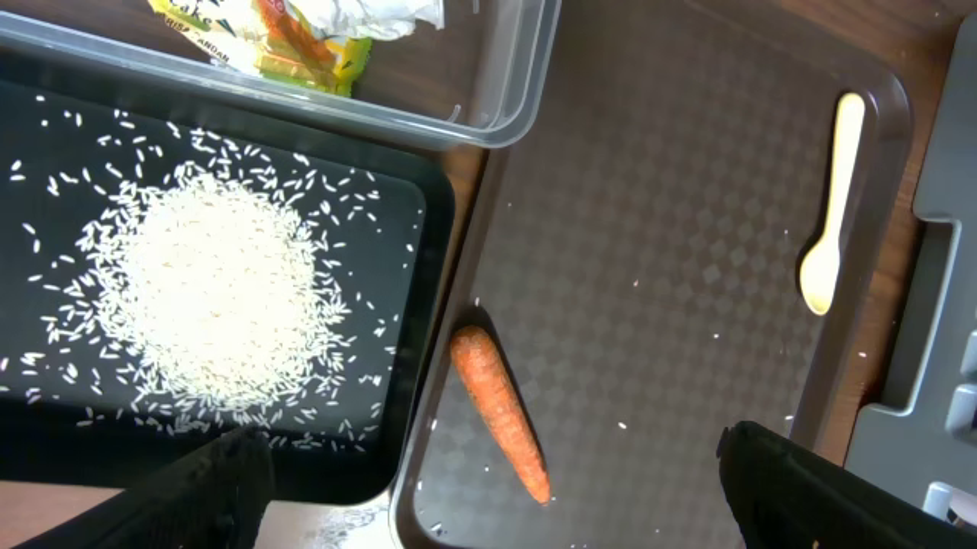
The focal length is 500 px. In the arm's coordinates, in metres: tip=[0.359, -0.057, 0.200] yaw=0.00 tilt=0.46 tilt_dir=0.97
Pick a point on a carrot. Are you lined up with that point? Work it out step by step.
Carrot: at (477, 357)
Where the gripper would land: (396, 304)
Error right in the image ≈ 0.045 m
Error up in the image ≈ -0.030 m
Image right, in the arm's axes = (cos(yaw), sin(yaw)) = (cos(0.00), sin(0.00)) = (1.000, 0.000)
Image up, in the arm's axes = (-sin(yaw), cos(yaw)) = (0.000, 1.000)
Move = error right * image right + error up * image up = 0.045 * (1.000, 0.000) + (-0.030) * (0.000, 1.000) = (0.045, -0.030) m
Goal = tip + move = (0.359, -0.057) + (0.045, -0.030) = (0.404, -0.087) m
Distance to move = sqrt(0.045^2 + (-0.030)^2) = 0.054 m
Lined up (within 0.02 m)? 0.054 >= 0.02, so no
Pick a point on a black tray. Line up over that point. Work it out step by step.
Black tray: at (52, 452)
Where the gripper would land: (396, 304)
Error right in the image ≈ -0.171 m
Error up in the image ≈ -0.069 m
Image right, in the arm's axes = (cos(yaw), sin(yaw)) = (cos(0.00), sin(0.00)) = (1.000, 0.000)
Image up, in the arm's axes = (-sin(yaw), cos(yaw)) = (0.000, 1.000)
Move = error right * image right + error up * image up = -0.171 * (1.000, 0.000) + (-0.069) * (0.000, 1.000) = (-0.171, -0.069) m
Goal = tip + move = (0.359, -0.057) + (-0.171, -0.069) = (0.188, -0.126) m
Distance to move = sqrt((-0.171)^2 + (-0.069)^2) = 0.184 m
Lined up before moving (within 0.02 m)? 0.184 >= 0.02, so no
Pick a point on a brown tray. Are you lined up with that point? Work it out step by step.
Brown tray: at (649, 208)
Where the gripper would land: (396, 304)
Error right in the image ≈ 0.165 m
Error up in the image ≈ 0.061 m
Image right, in the arm's axes = (cos(yaw), sin(yaw)) = (cos(0.00), sin(0.00)) = (1.000, 0.000)
Image up, in the arm's axes = (-sin(yaw), cos(yaw)) = (0.000, 1.000)
Move = error right * image right + error up * image up = 0.165 * (1.000, 0.000) + 0.061 * (0.000, 1.000) = (0.165, 0.061) m
Goal = tip + move = (0.359, -0.057) + (0.165, 0.061) = (0.524, 0.004) m
Distance to move = sqrt(0.165^2 + 0.061^2) = 0.176 m
Lined up (within 0.02 m)? 0.176 >= 0.02, so no
